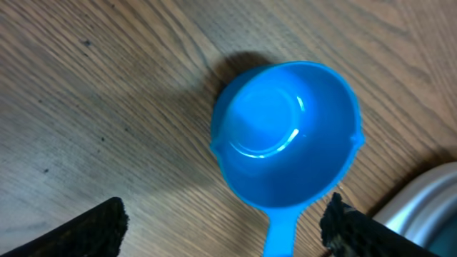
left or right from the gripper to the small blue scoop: right
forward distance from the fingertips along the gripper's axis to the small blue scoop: 84 mm
